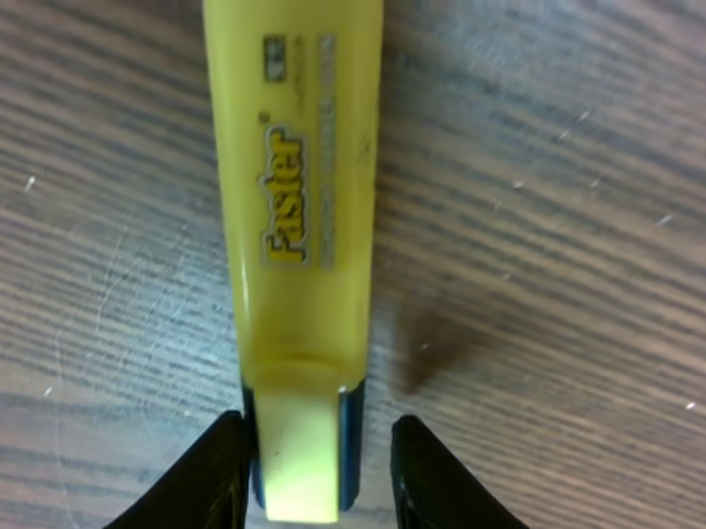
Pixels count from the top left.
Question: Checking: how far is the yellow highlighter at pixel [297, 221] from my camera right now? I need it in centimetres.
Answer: 7.4

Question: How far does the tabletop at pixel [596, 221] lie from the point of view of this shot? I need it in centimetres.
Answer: 9.0

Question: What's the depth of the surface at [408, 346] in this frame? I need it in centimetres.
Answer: 10.1

